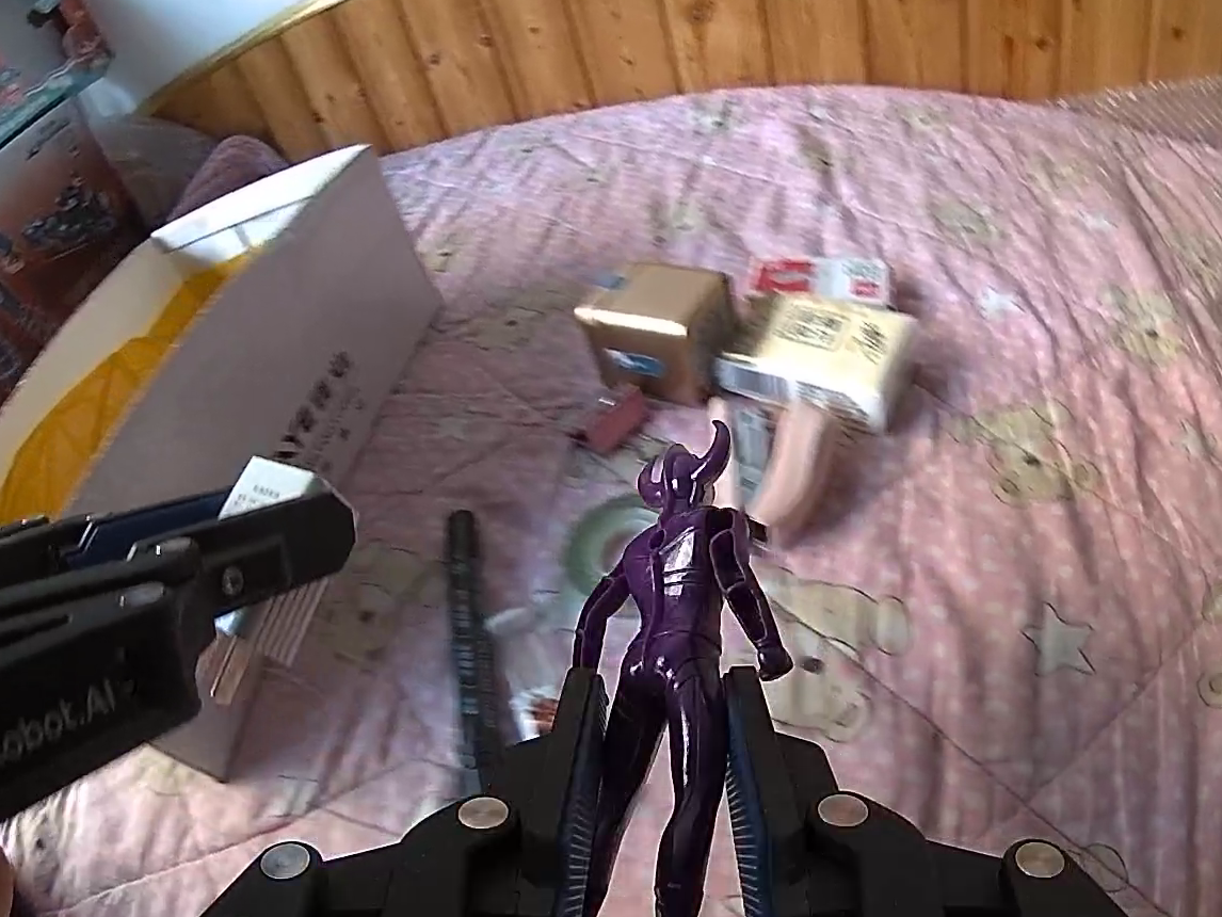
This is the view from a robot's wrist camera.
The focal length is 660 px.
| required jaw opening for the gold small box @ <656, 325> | 6.6 cm. |
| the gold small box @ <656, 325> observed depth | 25.8 cm. |
